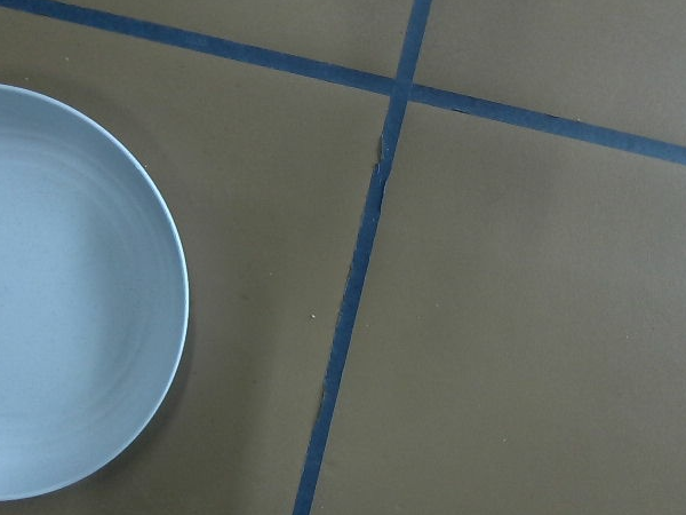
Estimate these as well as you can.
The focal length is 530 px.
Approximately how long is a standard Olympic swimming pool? A standard Olympic swimming pool is 50 metres long.
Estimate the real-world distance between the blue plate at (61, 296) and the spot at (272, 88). 17.3cm.
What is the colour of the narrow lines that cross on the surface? Dark blue
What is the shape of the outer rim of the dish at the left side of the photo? Curved, apparently round
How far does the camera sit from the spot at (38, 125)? 29.0cm.
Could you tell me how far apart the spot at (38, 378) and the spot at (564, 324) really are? 31.2cm.
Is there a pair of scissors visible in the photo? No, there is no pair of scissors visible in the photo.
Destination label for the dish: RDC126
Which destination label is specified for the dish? RDC126
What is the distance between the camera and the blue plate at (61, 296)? 30.5cm.
